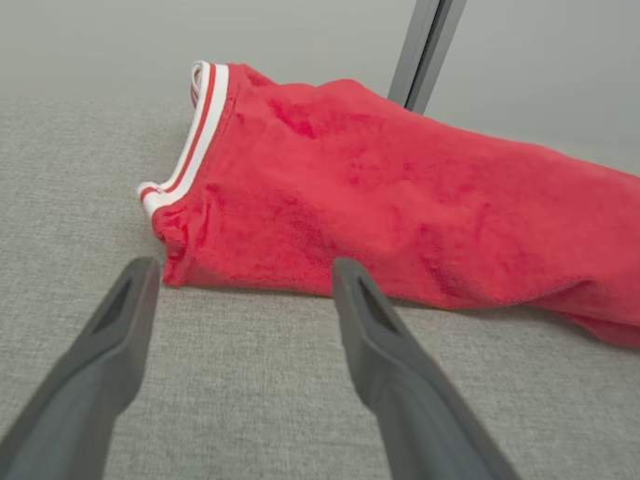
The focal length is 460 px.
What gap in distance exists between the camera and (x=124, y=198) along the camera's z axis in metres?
0.235

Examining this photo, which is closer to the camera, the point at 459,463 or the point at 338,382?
the point at 459,463

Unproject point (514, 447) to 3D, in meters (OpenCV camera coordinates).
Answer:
(0.068, 0.074, 0.169)

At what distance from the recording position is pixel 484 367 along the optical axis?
0.633 feet

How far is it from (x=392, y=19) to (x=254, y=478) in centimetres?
63.1

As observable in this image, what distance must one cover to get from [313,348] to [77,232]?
12.5cm

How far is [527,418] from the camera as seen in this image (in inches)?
7.07

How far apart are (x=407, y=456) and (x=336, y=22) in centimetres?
64.9

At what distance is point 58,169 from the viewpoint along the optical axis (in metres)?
0.247

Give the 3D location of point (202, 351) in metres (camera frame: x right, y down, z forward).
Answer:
(-0.045, 0.043, 0.171)

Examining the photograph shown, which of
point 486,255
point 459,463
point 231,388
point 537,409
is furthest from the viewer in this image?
point 486,255

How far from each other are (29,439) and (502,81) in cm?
77.0

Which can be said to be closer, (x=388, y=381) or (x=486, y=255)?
(x=388, y=381)

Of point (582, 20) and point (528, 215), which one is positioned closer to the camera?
point (528, 215)

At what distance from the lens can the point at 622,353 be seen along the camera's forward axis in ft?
0.701

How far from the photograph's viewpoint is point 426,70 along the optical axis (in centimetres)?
69.8

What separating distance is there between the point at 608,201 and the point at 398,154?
0.098 m

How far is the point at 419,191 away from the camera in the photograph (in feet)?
0.732

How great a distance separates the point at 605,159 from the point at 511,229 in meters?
0.237

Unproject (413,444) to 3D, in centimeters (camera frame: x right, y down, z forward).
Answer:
(1.3, 2.9, 6.7)

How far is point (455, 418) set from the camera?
0.222 feet

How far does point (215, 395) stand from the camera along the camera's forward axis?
0.159 meters

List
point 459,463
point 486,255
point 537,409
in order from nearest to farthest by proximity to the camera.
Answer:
point 459,463 < point 537,409 < point 486,255
